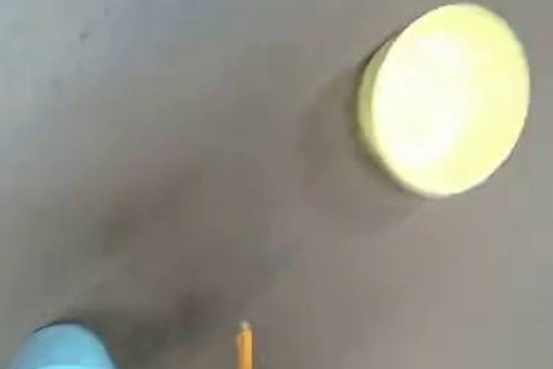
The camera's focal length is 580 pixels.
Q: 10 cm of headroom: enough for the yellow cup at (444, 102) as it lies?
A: yes
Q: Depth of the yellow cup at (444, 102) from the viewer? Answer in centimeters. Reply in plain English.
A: The depth at the yellow cup at (444, 102) is 41.6 cm.
